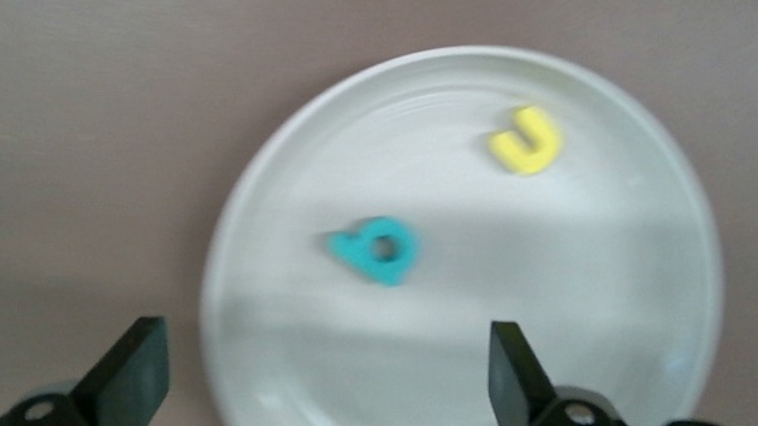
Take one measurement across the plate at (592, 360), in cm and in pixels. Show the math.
Real size ≈ 19.8 cm
Edges: (208, 258), (720, 258)
Apparent size = 720 − 208 = 512 px
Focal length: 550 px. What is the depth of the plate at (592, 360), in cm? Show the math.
Depth = focal length × real size ÷ apparent size = 550 × 19.8 ÷ 512 = 21.3 cm
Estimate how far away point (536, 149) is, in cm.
22.2
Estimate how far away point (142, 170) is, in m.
0.217
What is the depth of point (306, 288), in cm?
22.0
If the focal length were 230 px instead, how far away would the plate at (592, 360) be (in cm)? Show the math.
Depth = focal length × real size ÷ apparent size = 230 × 19.8 ÷ 512 = 8.9 cm
